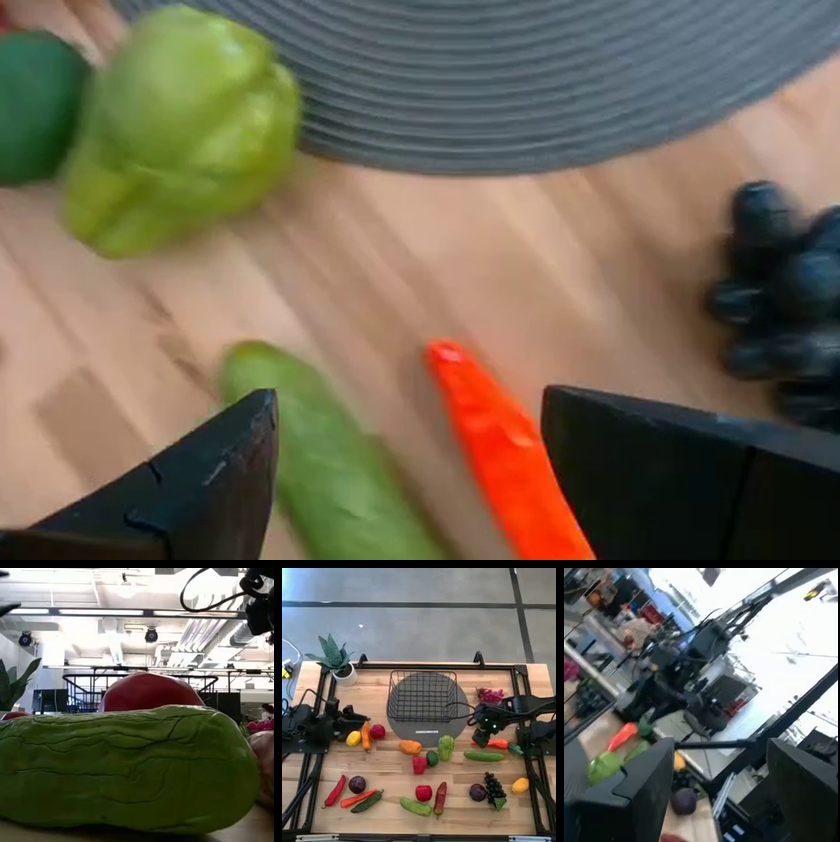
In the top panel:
Measure how far the cucumber at (336, 493) sits above or below the gripper's centerline in the wrist view. Reply in plain English.

In the wrist camera image, the vertical offset of the cucumber at (336, 493) from the gripper's pointing line is 2.8 inches down.

Measure how far the orange chilli at (517, 474) sits above or below the gripper's centerline in the wrist view. Reply in plain English.

In the wrist camera image, the vertical offset of the orange chilli at (517, 474) from the gripper's pointing line is 2.4 inches down.

Teleop check — nudging the hand 5.1 inches forward, would it still be short of the cucumber at (336, 493)?

Nope

Which direction, left or right, aligns the end effector with the cucumber at (336, 493)? Reply in plain English.

To reach the cucumber at (336, 493), the hand has to go left.

The orange chilli at (517, 474), left or right of the fingertips, and how much? Reply in plain English.

The sideways correction needed to align the end effector with the orange chilli at (517, 474) is 1.6 inches to the right.

how far ahead of the gripper tips is the orange chilli at (517, 474) along its axis
Reply in plain English.

Ignoring sideways offset, the orange chilli at (517, 474) is ahead of the fingertips along the gripper's pointing direction by 2.5 inches.

